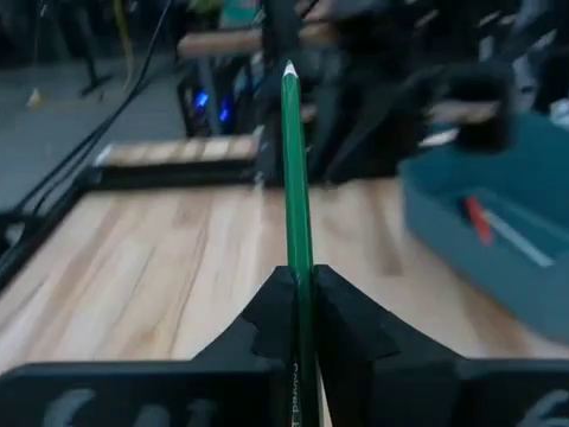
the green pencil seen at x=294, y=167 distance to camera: 12 centimetres
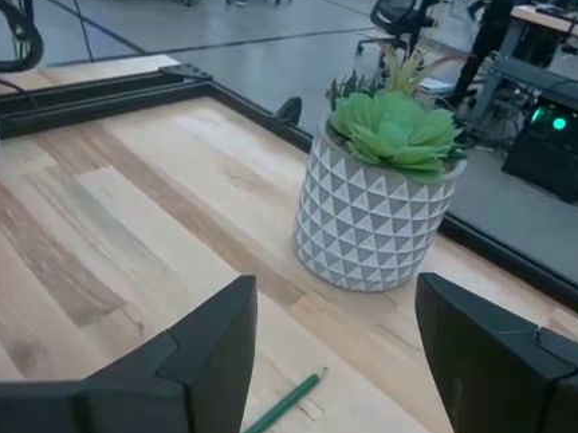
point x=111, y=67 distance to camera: 69 centimetres
